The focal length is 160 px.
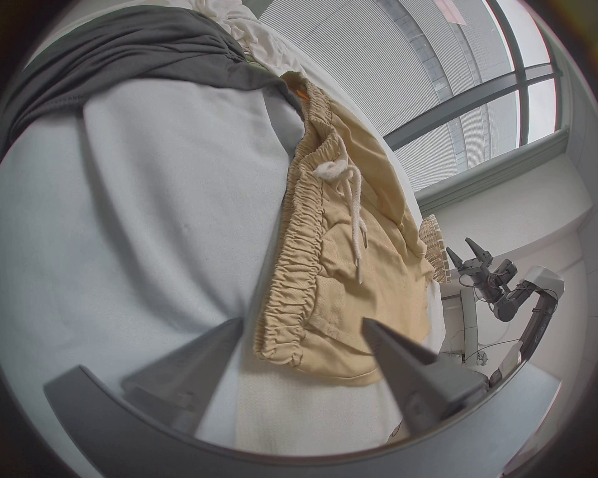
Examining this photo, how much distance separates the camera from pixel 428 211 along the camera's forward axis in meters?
1.62

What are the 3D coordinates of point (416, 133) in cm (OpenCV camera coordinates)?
(94.7, -85.8, 96.8)

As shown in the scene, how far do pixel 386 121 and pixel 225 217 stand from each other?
1.55m

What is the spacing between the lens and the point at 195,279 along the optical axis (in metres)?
0.06

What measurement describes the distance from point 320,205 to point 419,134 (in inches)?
60.28

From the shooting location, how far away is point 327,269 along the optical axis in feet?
0.37

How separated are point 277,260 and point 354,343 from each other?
0.09 metres

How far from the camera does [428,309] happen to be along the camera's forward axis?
38.5 centimetres

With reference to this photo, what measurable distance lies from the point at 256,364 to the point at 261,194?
0.336ft

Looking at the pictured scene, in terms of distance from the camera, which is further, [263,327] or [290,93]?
[290,93]

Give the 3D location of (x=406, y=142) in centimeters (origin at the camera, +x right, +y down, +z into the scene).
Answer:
(90.7, -81.6, 107.6)

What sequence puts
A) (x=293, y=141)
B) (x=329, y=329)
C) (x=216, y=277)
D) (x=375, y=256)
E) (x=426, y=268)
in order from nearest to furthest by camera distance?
1. (x=216, y=277)
2. (x=329, y=329)
3. (x=293, y=141)
4. (x=375, y=256)
5. (x=426, y=268)

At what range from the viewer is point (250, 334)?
80mm

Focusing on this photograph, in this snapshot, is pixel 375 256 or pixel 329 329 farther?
pixel 375 256

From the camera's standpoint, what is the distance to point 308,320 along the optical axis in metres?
0.10

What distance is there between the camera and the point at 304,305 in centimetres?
9.4

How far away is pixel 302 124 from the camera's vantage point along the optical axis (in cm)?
12.6

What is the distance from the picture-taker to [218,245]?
0.07m

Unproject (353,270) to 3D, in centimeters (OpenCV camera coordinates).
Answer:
(4.5, 2.5, 12.6)

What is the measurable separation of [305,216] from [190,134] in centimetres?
8.7

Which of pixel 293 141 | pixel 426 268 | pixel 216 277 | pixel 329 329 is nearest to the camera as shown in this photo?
pixel 216 277

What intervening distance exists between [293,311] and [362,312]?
77 millimetres

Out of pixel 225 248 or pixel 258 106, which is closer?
pixel 225 248
